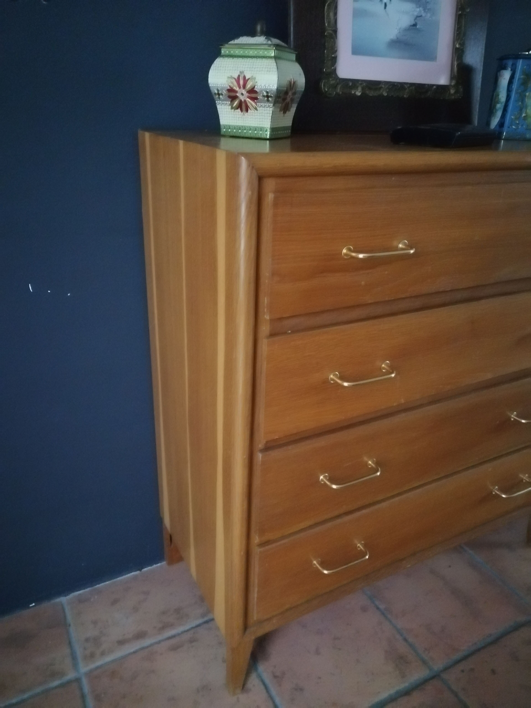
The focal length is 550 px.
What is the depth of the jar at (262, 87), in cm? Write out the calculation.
Edges: (260, 21), (260, 138)
Real span: about 20.2 cm
Apparent span = 138 - 21 = 117 px
Depth = focal length * real span / apparent span = 550 * 20.2 / 117 = 95.0 cm
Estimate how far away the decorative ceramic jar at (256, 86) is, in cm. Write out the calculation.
Edges: (256, 34), (256, 138)
Real span: about 17.8 cm
Apparent span = 138 - 34 = 104 px
Depth = focal length * real span / apparent span = 550 * 17.8 / 104 = 94.1 cm
